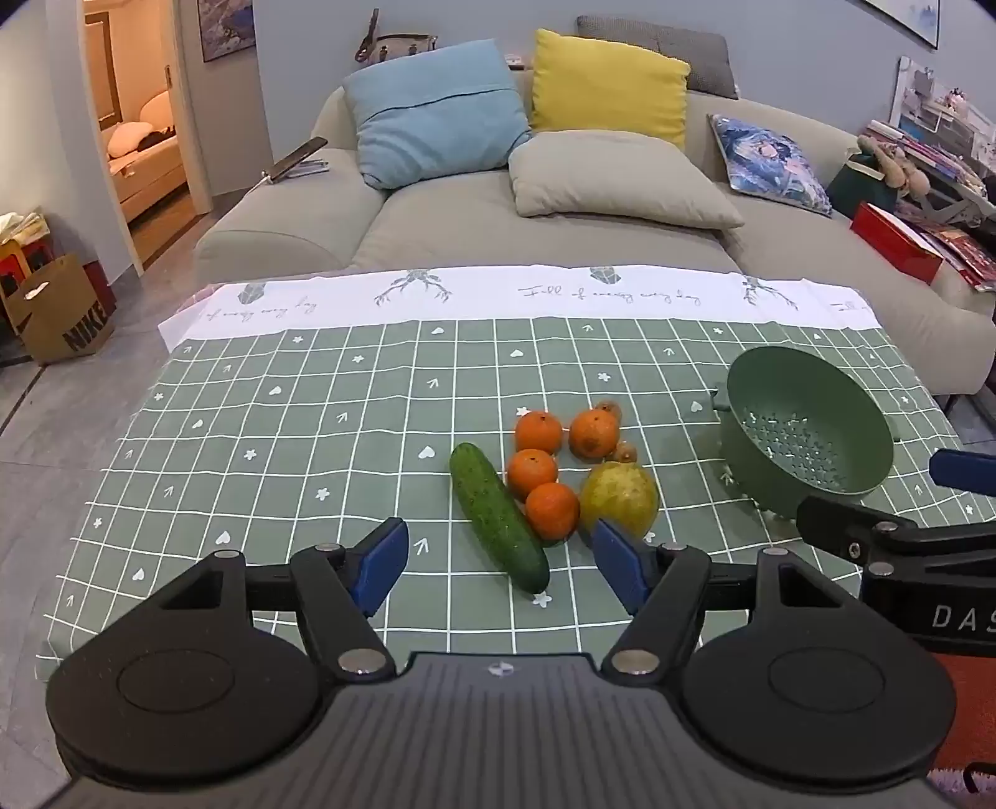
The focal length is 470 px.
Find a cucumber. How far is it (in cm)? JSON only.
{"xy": [489, 506], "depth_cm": 35.9}
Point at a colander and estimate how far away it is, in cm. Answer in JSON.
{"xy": [800, 430], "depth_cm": 45.3}
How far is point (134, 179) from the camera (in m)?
2.151
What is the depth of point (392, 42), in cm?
103.7
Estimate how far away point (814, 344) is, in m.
0.576
